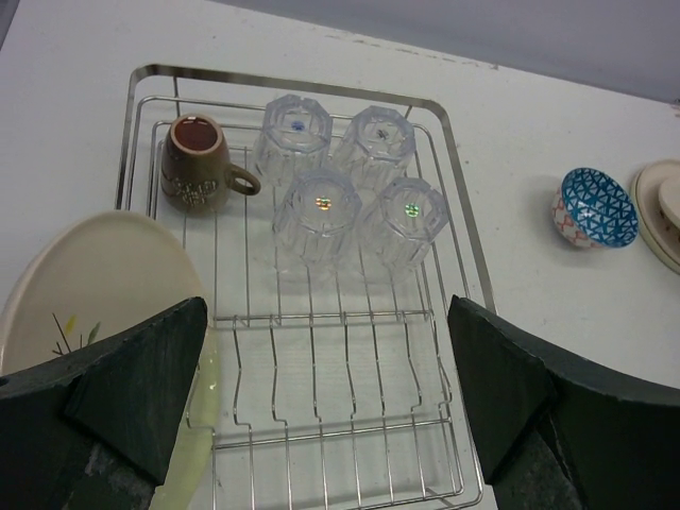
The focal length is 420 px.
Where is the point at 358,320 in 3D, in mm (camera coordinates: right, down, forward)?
(13, 66, 438)

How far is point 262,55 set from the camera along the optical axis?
0.547 m

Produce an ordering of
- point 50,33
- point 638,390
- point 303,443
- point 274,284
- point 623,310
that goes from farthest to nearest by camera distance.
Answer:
1. point 623,310
2. point 50,33
3. point 274,284
4. point 303,443
5. point 638,390

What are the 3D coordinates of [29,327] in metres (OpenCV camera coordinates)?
(-0.147, 0.032, 0.189)

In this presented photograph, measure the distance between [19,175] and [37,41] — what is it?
7.06 inches

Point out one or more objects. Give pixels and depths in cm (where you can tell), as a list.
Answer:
- brown mug (194, 162): 34.1 cm
- small blue-patterned bowl (595, 207): 57.3 cm
- cream plate (96, 276): 23.7 cm
- silver wire dish rack (351, 414)

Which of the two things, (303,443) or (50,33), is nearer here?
(303,443)

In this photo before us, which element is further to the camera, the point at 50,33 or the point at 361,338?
the point at 50,33

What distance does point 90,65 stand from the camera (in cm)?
47.2

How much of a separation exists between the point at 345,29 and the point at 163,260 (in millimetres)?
494

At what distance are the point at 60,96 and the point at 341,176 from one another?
33.4cm

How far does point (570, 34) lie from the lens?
66.0 centimetres

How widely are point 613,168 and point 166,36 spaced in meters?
0.682

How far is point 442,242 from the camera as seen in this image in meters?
0.508

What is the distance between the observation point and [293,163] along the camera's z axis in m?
0.374

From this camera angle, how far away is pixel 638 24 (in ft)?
2.131

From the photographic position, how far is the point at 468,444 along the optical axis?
0.422 meters

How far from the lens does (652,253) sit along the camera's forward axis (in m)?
0.604
